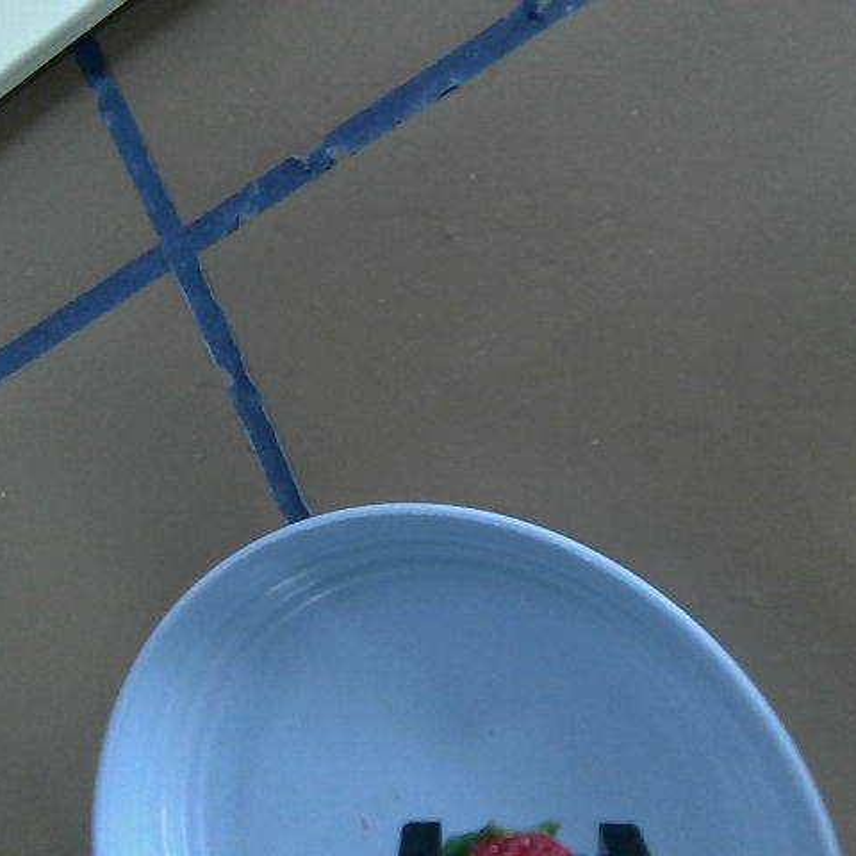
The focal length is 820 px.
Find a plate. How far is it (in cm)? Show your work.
Pixel: (384, 667)
Edge pixels: (127, 680), (748, 680)
Span in pixels = 748 - 127 = 621 px
Physical span ≈ 15.7 cm
Depth = focal length · physical span / span in pixels = 820 · 15.7 / 621 = 20.7 cm
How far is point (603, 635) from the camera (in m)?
0.203
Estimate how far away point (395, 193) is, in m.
0.230
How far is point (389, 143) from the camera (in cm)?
23.1
